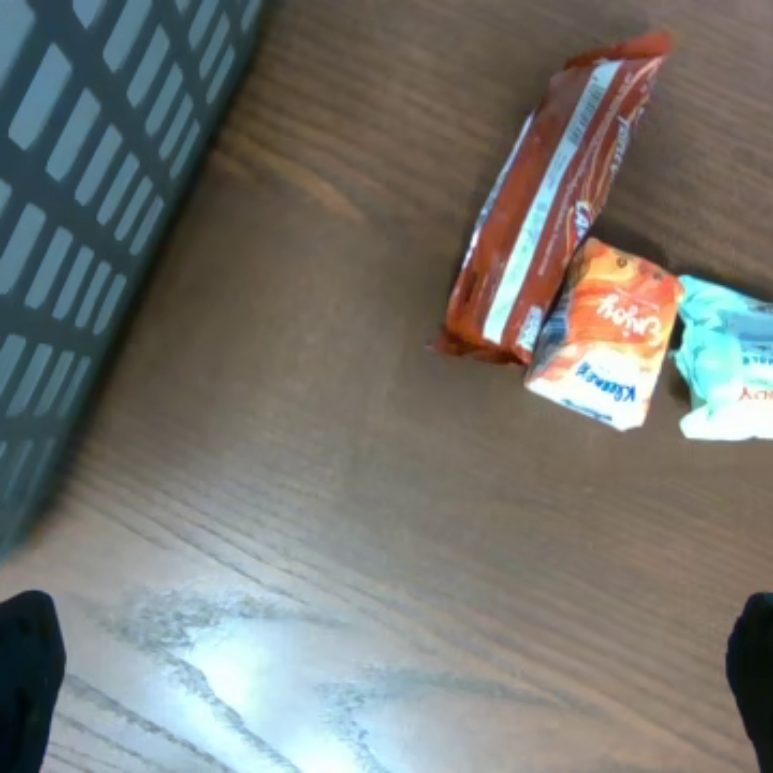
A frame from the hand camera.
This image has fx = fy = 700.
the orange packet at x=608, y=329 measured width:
5 centimeters
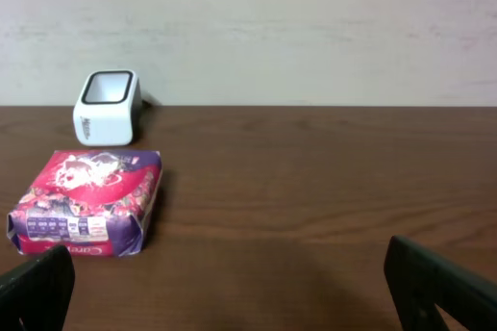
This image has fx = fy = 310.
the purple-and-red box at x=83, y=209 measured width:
12 centimeters
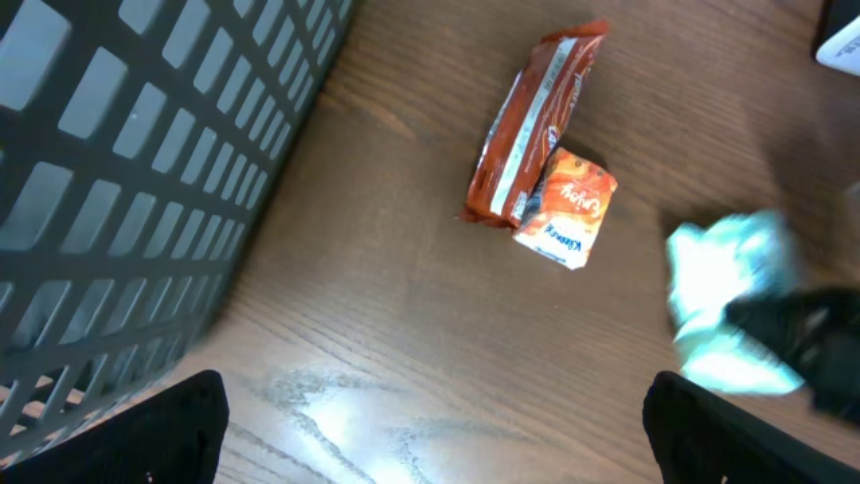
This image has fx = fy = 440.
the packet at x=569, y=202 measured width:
5 centimeters
